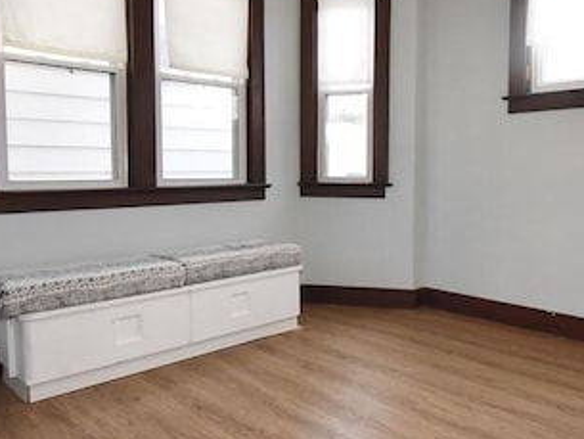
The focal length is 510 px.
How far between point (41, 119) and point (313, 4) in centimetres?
211

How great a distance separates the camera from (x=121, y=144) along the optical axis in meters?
3.30

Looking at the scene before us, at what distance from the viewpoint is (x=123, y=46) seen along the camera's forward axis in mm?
3175

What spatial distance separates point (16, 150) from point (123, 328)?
117 centimetres

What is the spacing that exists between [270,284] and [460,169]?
165cm

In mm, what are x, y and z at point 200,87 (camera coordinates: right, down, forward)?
(-629, -948, 3630)

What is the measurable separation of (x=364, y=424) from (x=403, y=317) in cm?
161

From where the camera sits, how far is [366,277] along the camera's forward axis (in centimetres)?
398

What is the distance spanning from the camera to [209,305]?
3.10 m

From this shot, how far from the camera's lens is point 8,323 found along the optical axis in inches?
102

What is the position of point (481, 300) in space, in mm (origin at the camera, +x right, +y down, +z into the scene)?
(1411, 585, 3622)

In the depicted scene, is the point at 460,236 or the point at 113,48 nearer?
the point at 113,48

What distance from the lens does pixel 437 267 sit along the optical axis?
3.89 m

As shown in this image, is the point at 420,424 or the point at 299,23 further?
the point at 299,23

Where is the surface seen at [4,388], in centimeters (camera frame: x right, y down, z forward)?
(-142, 84, 275)

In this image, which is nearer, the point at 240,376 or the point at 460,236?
the point at 240,376

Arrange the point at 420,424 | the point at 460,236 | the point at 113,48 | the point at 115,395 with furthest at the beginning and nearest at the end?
1. the point at 460,236
2. the point at 113,48
3. the point at 115,395
4. the point at 420,424

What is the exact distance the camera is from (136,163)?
331 cm

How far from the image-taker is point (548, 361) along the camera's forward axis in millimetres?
2792

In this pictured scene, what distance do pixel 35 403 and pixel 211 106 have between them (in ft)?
6.98

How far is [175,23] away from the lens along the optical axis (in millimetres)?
3386

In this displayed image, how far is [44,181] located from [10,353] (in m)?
0.97

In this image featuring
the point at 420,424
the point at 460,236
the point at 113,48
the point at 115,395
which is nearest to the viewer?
the point at 420,424
